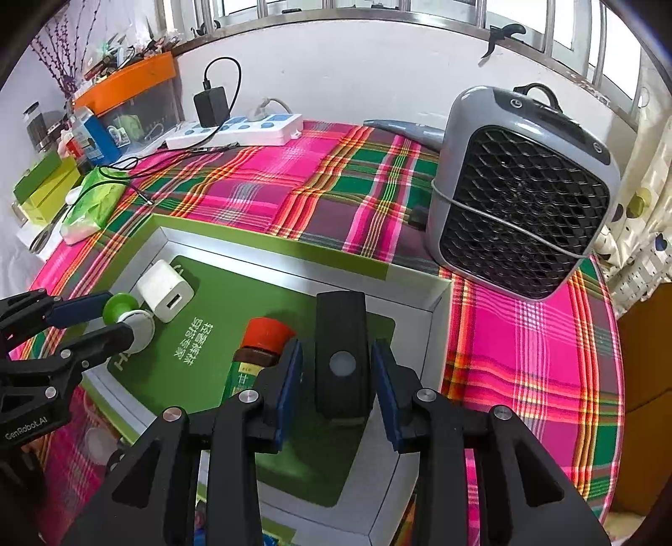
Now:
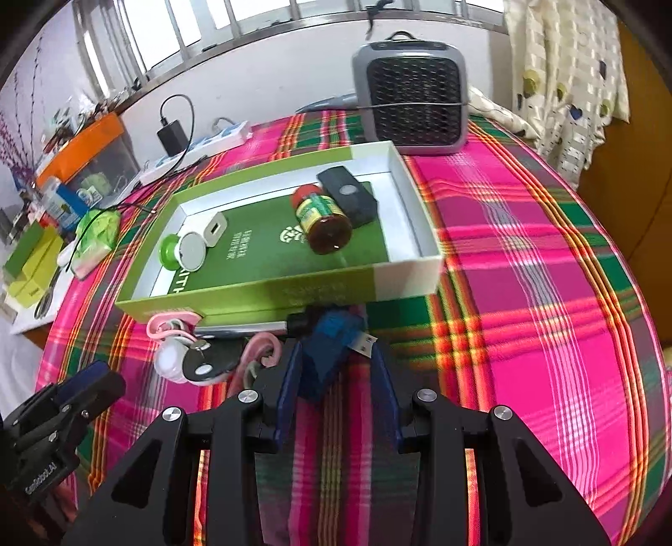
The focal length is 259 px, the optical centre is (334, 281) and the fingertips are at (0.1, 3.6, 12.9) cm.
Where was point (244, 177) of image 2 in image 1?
[233, 236]
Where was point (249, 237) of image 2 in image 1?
[206, 337]
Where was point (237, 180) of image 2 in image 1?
[224, 235]
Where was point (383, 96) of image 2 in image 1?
[478, 194]
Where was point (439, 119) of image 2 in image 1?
[540, 265]
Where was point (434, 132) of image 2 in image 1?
[522, 277]
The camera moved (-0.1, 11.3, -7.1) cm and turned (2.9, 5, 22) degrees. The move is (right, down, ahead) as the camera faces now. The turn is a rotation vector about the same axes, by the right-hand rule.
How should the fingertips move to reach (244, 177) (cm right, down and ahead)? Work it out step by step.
In image 1: (233, 236)
Lens distortion: too large to triangulate
Depth ≈ 23.2 cm
Right of the camera ≈ -9.0 cm
Down from the camera ≈ -10.4 cm
From the fingertips = (right, down, depth) - fingertips = (-9.0, -10.4, 23.2) - (0.1, 3.6, 12.9) = (-9.1, -14.0, 10.3) cm
Between the fingers? no
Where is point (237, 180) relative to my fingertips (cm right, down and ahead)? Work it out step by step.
In image 1: (224, 235)
Lens distortion: too large to triangulate
Depth ≈ 23.3 cm
Right of the camera ≈ -9.8 cm
Down from the camera ≈ -10.2 cm
From the fingertips = (right, down, depth) - fingertips = (-9.8, -10.2, 23.3) - (0.1, 3.6, 12.9) = (-9.9, -13.8, 10.4) cm
Between the fingers? no
